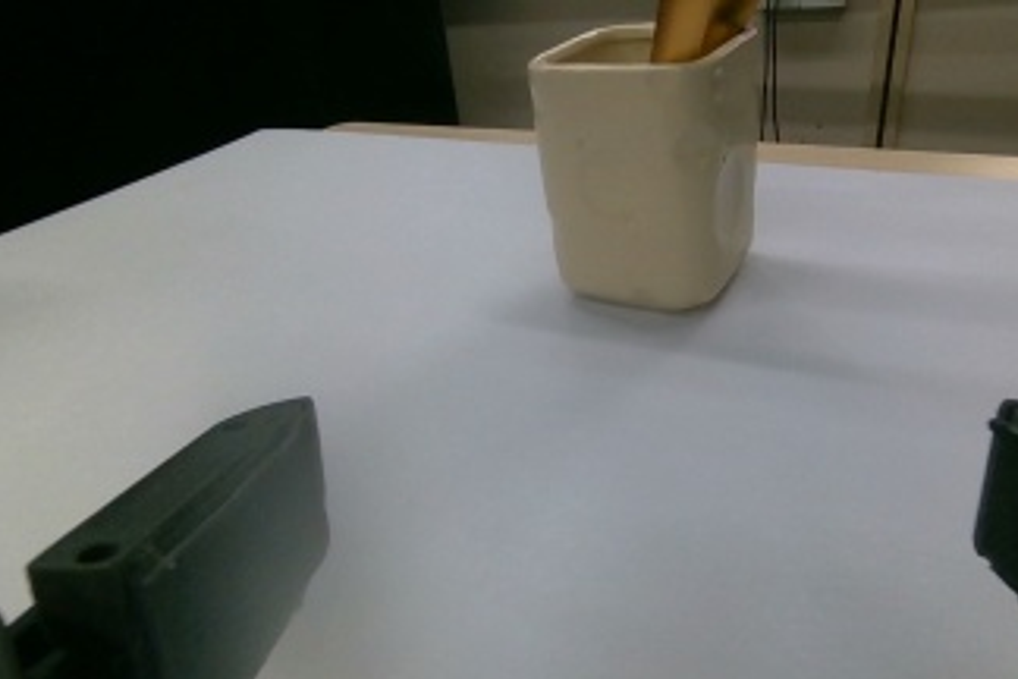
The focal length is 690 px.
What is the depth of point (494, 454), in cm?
25.2
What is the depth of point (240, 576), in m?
0.069
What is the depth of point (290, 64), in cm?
120.2
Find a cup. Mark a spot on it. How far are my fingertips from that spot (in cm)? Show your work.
Where the fingertips would meet: pixel (640, 415), depth ≈ 11.2 cm
Cup: pixel (645, 158), depth ≈ 27.0 cm
Ahead = object depth − fingertip depth = 27.0 − 11.2 = 15.8 cm
Right of the fingertips ≈ 1.5 cm
Down from the fingertips ≈ -9.2 cm
Distance = √(ahead² + right² + down²) = √(15.8² + 1.5² + (-9.2)²) = 18.3 cm
